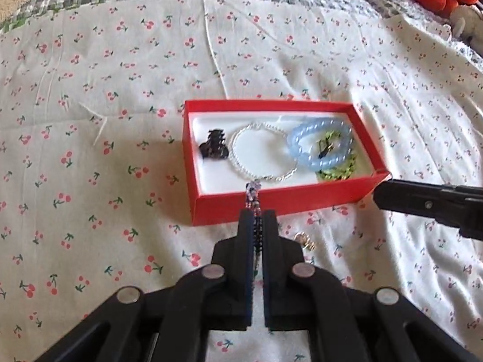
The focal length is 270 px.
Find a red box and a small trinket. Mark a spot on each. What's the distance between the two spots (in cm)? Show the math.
Red box: at (209, 209), depth ~ 19.9 cm
Small trinket: at (214, 147), depth ~ 21.5 cm
Gap across the image ~ 4.7 cm
Depth gap = 21.5 - 19.9 = 1.6 cm
Distance = sqrt(gap across the image**2 + depth gap**2) = sqrt(4.7**2 + 1.6**2) = 5.0 cm
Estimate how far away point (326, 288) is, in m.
0.069
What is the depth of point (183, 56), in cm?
33.1
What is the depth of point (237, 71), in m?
0.335
